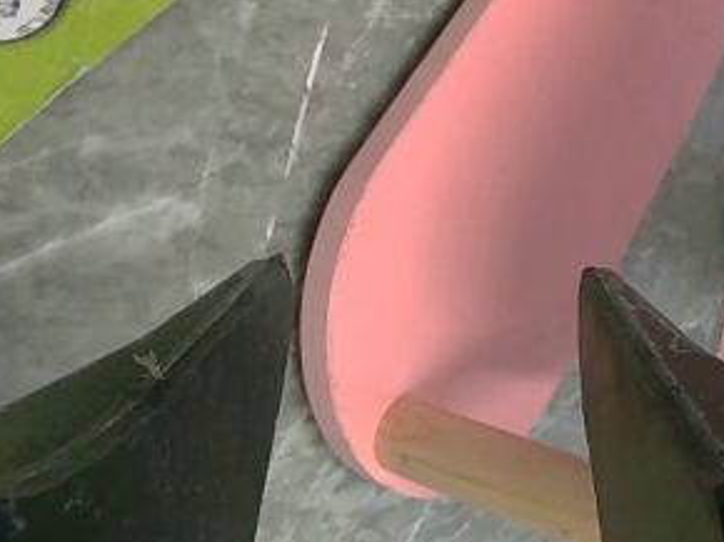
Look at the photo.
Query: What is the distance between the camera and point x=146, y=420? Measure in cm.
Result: 9.0 centimetres
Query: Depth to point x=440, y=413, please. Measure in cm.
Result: 39.0 centimetres
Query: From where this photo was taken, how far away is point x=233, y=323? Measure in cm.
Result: 11.8 centimetres
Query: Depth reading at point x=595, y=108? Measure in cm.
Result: 47.4 centimetres
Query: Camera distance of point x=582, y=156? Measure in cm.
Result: 47.4 centimetres
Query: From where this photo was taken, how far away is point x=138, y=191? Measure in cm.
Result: 33.5 centimetres
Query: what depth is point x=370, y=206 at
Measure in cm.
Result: 37.4 centimetres
